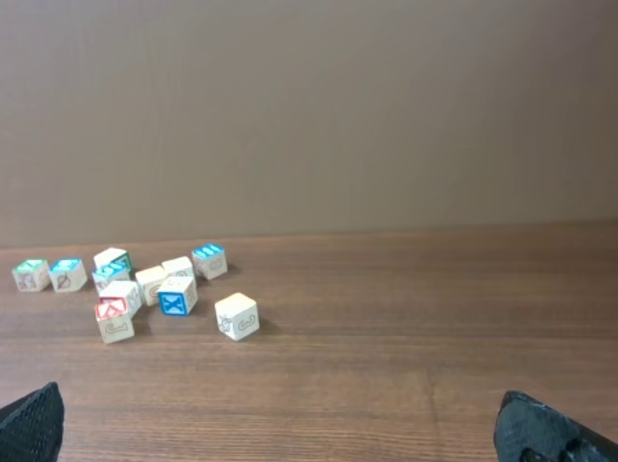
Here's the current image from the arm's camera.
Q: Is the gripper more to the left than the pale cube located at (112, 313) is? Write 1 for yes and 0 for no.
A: 0
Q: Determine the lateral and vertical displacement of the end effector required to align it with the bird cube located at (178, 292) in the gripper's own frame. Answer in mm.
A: left: 107 millimeters; down: 164 millimeters
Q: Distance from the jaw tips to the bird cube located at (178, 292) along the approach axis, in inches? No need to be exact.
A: roughly 13 inches
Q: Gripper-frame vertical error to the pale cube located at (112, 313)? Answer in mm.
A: down: 169 millimeters
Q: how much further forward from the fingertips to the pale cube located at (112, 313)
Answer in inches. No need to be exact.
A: roughly 12 inches
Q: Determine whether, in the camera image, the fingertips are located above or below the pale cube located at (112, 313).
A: below
